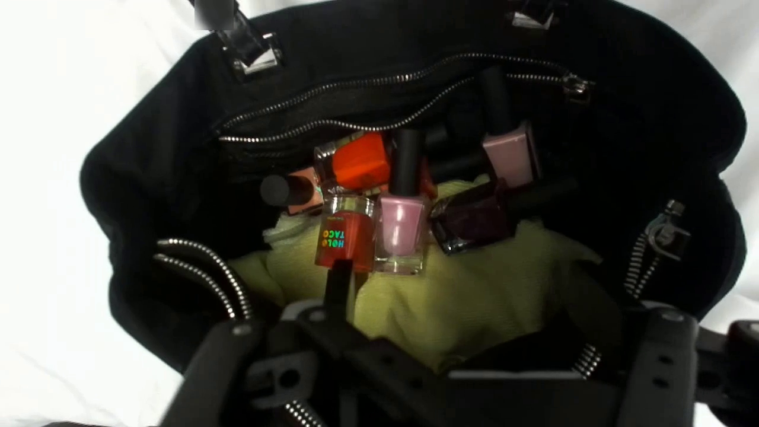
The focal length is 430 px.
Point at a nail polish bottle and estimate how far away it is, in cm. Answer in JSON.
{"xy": [404, 203], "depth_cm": 23.1}
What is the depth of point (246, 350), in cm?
10.1
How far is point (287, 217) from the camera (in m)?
0.294
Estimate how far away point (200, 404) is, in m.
0.084
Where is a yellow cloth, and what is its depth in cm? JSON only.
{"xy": [478, 301], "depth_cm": 24.5}
